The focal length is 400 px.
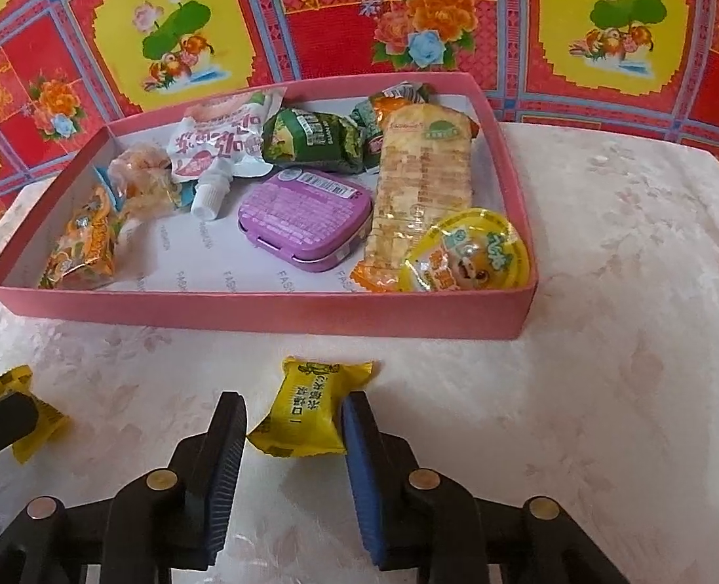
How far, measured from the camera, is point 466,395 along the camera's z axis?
13.4 cm

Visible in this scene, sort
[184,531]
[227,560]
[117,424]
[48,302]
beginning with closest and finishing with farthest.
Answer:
[184,531], [227,560], [117,424], [48,302]

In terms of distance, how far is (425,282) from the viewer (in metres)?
0.138

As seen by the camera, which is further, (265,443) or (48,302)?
(48,302)

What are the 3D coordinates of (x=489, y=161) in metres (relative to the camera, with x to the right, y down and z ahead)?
(0.069, -0.067, 0.195)

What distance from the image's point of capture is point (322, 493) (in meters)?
0.118

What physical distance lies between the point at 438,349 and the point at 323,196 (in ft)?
0.275

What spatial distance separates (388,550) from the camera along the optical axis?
0.065 metres

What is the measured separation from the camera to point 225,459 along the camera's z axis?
0.086m

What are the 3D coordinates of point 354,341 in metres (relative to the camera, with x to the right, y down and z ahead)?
(-0.002, 0.019, 0.151)

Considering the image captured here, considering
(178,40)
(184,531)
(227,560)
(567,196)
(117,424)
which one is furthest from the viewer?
(178,40)

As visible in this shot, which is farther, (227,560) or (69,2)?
(69,2)

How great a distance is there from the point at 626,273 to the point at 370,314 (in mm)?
122

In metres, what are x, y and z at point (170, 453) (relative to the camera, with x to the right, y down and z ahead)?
(-0.069, 0.061, 0.129)

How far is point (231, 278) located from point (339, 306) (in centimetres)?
6.9

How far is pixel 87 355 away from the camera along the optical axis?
16.0cm

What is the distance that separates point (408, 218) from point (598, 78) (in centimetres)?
19.0

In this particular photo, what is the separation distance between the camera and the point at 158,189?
208 millimetres

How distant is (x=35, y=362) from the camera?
16.0cm

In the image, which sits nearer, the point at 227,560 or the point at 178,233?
the point at 227,560

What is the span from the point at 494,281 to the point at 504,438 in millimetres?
52

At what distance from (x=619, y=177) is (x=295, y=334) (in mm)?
201

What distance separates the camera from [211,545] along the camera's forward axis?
63 mm
